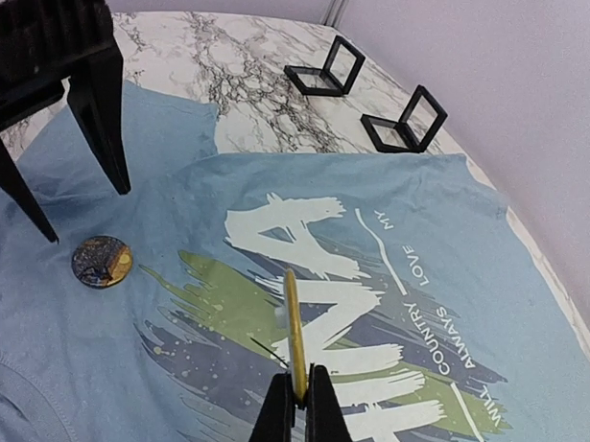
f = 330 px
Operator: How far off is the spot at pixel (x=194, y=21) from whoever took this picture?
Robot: 50.5cm.
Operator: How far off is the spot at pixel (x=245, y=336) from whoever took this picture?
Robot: 21.0cm.
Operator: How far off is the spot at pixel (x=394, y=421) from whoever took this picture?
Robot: 20.2cm.
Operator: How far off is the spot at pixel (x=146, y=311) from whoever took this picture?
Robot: 19.6cm.
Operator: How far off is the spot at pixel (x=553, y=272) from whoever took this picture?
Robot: 40.4cm.
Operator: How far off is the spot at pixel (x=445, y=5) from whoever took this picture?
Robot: 49.6cm.
